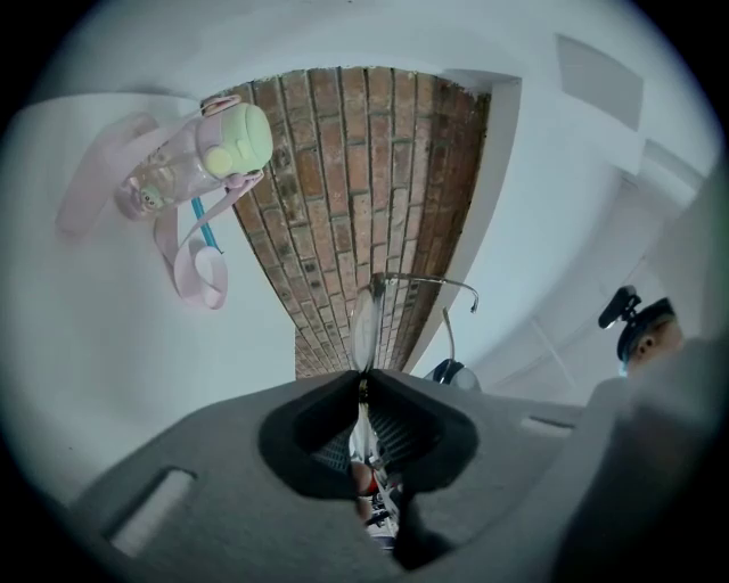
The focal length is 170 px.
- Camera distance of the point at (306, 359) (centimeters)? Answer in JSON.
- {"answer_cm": 100.6}
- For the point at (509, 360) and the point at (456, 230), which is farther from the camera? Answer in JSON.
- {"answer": "point at (509, 360)"}
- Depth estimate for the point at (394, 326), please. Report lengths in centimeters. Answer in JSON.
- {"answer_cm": 104.0}
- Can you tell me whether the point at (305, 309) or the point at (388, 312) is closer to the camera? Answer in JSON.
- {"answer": "point at (305, 309)"}
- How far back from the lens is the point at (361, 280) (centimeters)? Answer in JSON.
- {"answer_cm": 66.3}
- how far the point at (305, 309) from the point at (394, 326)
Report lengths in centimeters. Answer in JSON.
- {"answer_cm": 57.3}
